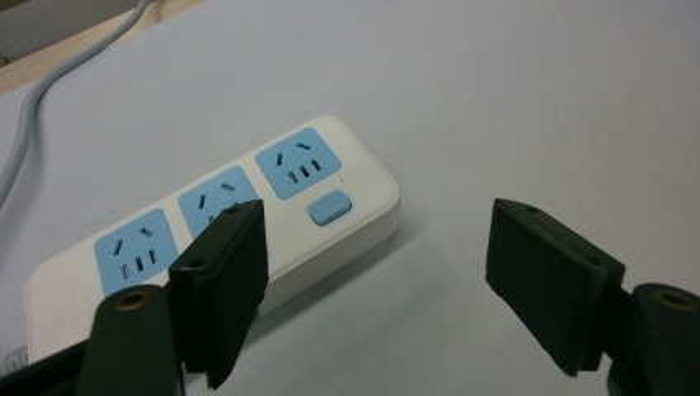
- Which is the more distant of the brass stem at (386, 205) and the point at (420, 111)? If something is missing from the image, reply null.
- null
